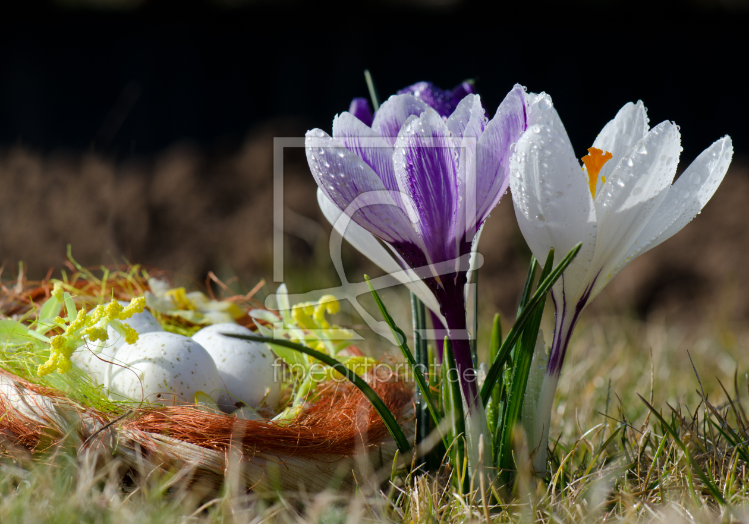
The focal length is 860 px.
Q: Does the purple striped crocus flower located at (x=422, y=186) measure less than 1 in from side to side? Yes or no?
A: no
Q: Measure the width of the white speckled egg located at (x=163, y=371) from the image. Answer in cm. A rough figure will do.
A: about 2 cm
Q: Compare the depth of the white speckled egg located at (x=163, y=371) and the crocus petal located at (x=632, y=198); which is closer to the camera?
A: the crocus petal
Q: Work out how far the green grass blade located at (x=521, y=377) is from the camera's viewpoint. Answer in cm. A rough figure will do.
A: about 23 cm
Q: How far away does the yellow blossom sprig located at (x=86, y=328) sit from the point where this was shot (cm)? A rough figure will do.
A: about 25 cm
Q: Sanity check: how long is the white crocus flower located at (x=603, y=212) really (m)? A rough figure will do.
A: about 0.09 m
